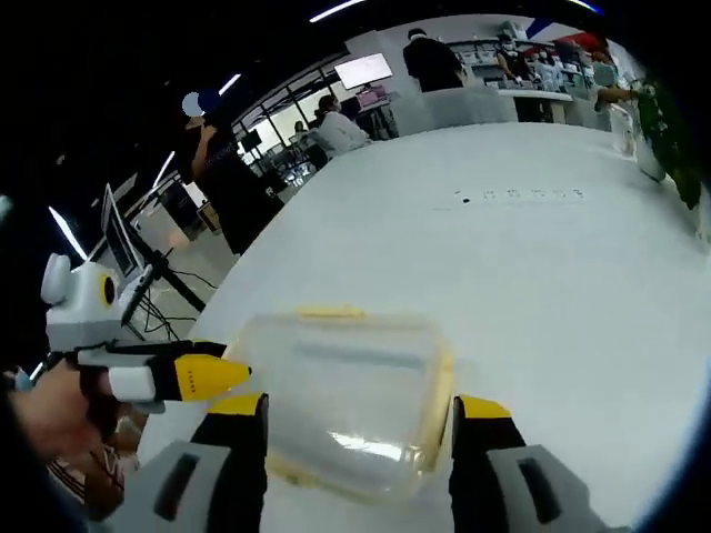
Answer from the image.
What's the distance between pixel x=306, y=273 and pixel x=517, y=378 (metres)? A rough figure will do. 0.31 metres.
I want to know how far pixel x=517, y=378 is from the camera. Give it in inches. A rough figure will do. 6 inches.
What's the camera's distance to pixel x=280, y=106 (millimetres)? 3905 millimetres.
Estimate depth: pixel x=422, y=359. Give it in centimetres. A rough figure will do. 18 centimetres.
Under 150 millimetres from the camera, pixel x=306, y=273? No.
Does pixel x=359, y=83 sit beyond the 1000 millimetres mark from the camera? Yes.
